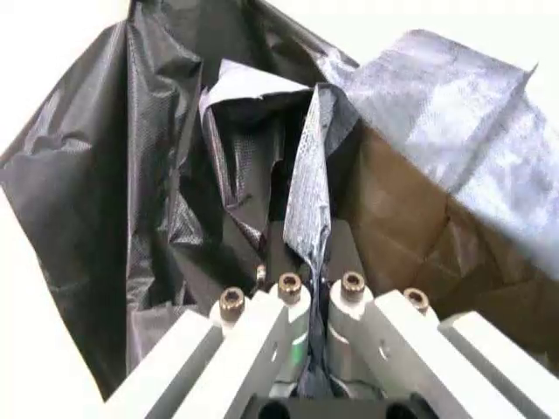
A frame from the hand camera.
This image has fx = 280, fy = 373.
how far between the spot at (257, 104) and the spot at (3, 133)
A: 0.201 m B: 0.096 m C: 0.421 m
A: 0.201 m
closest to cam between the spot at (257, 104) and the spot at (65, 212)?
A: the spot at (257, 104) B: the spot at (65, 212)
A: the spot at (257, 104)
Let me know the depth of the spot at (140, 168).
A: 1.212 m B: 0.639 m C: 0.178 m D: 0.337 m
C: 0.178 m
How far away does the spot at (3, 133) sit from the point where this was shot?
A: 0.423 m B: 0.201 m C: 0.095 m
B: 0.201 m
